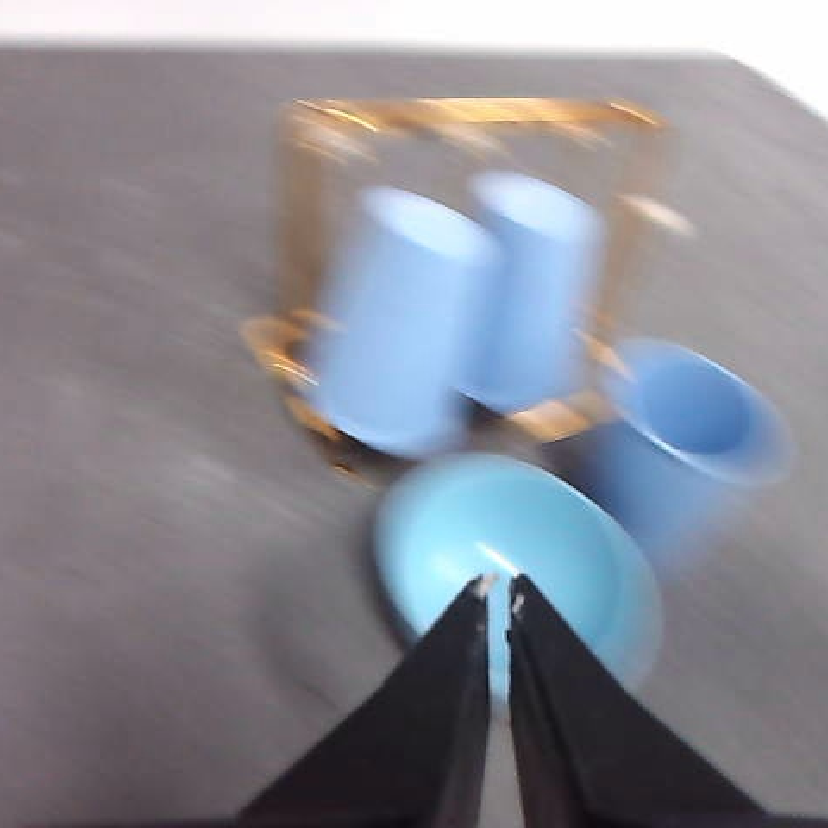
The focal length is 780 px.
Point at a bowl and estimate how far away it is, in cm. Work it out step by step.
Pixel: (573, 552)
Opposite edges: (385, 497), (649, 666)
Span in pixels = sqrt((649 - 385)^2 + (666 - 497)^2) = 313 px
Actual span: about 16.9 cm
Distance from the camera = focal length * actual span / span in pixels = 780 * 16.9 / 313 = 42.1 cm
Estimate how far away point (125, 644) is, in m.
0.353
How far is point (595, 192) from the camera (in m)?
0.750
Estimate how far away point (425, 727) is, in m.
0.080
